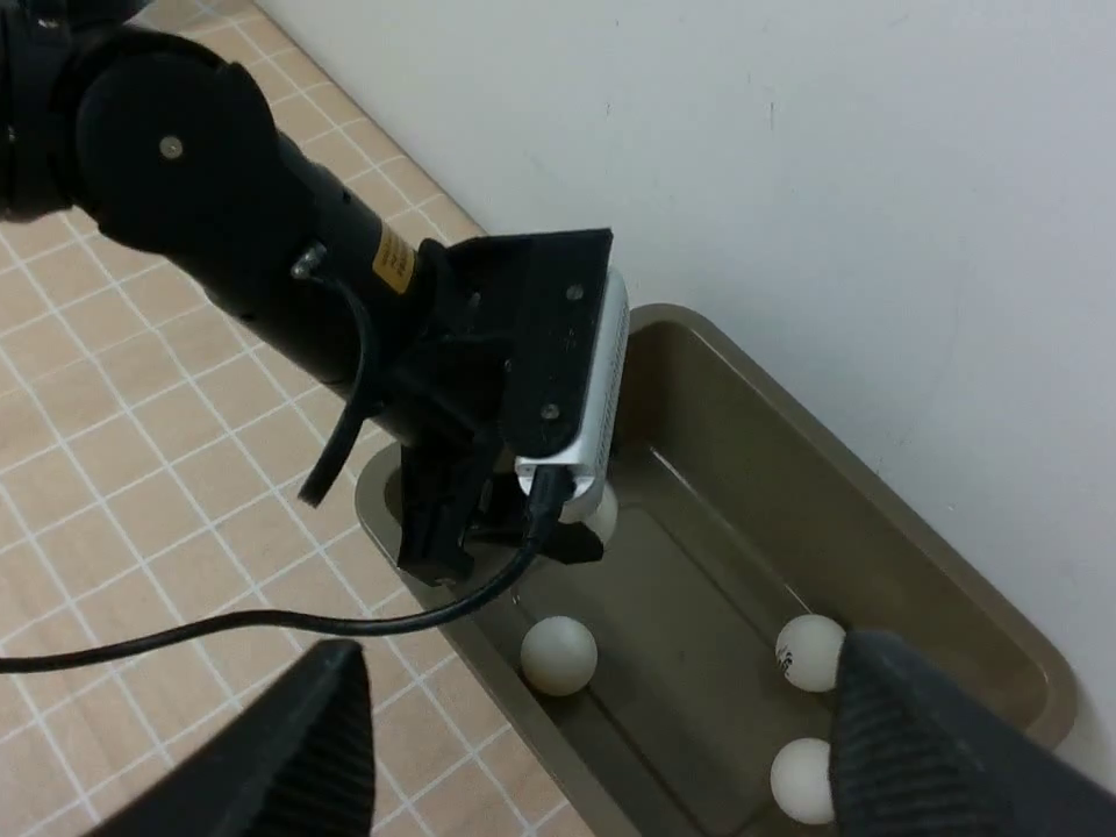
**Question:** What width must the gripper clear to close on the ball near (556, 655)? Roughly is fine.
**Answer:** 4 centimetres

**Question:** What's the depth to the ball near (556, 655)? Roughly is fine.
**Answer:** 54 centimetres

